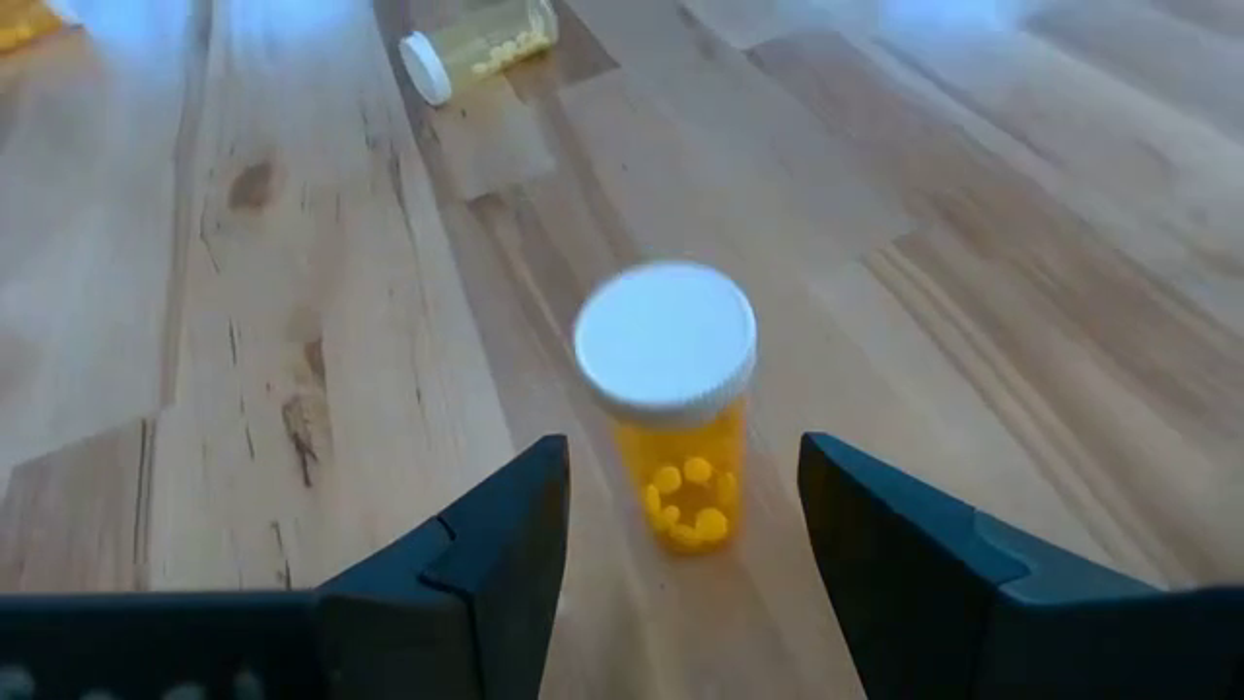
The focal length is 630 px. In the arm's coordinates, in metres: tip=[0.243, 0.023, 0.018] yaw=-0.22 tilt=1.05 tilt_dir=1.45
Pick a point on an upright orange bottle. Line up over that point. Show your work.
Upright orange bottle: at (673, 397)
Where the gripper would land: (696, 458)
Error right in the image ≈ -0.001 m
Error up in the image ≈ -0.006 m (measured in the arm's xy plane; from this camera angle, the point appears above the landing spot)
Image right, in the arm's axes = (cos(yaw), sin(yaw)) = (cos(-0.22), sin(-0.22)) = (0.976, -0.218)
Image up, in the arm's axes = (-sin(yaw), cos(yaw)) = (0.218, 0.976)
Move = error right × image right + error up × image up = -0.001 × (0.976, -0.218) + (-0.006) × (0.218, 0.976) = (-0.002, -0.006) m
Goal = tip + move = (0.243, 0.023) + (-0.002, -0.006) = (0.241, 0.017) m
Distance to move = √((-0.002)² + (-0.006)²) = 0.006 m
Already lined up (within 0.02 m)? 0.006 < 0.02, so yes
